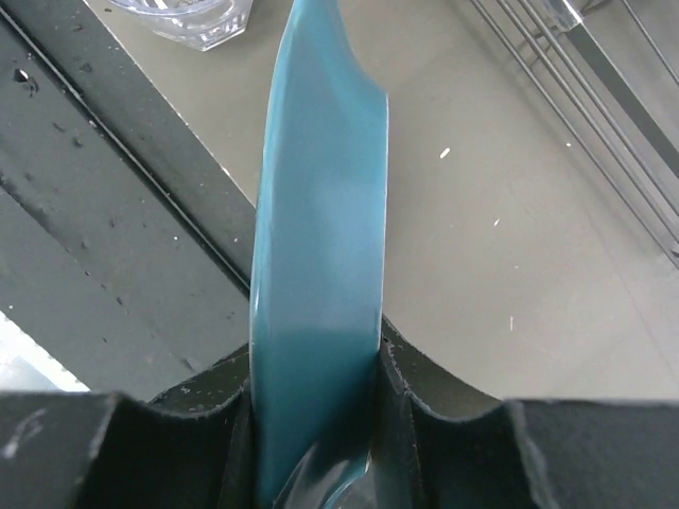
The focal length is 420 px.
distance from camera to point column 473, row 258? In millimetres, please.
292 millimetres.
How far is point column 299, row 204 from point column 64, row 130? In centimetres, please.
21.1 centimetres.
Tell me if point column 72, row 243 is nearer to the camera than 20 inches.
Yes.
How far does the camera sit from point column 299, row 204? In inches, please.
3.6 inches.
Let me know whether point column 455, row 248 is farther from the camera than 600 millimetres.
No.
